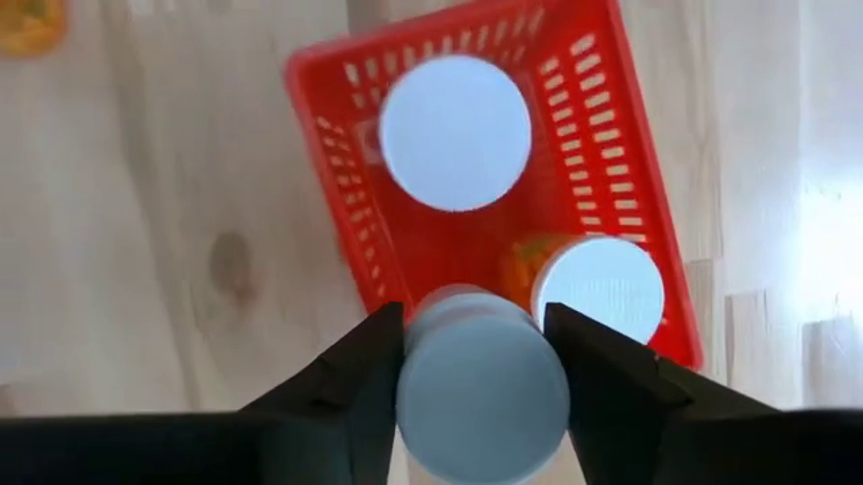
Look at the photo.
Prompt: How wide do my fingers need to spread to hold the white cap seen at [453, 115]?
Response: 4.6 cm

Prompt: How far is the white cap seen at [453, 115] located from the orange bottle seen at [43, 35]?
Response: 17.0 cm

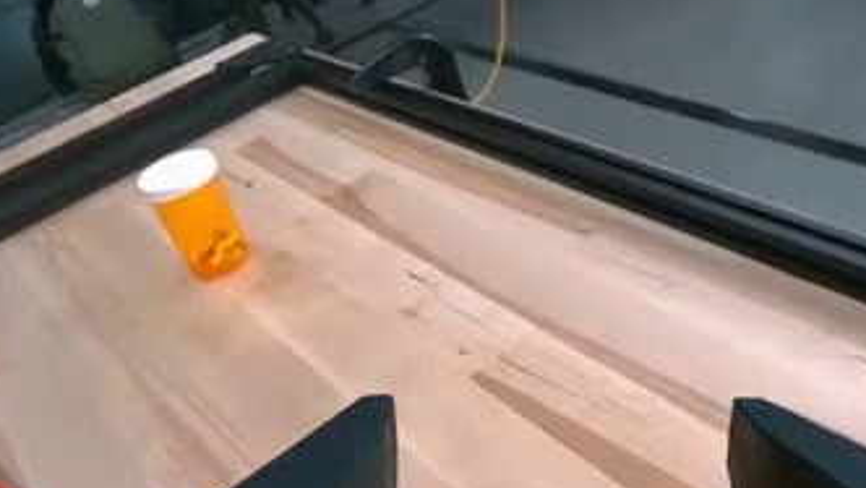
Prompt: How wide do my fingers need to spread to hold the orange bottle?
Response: 3.8 cm

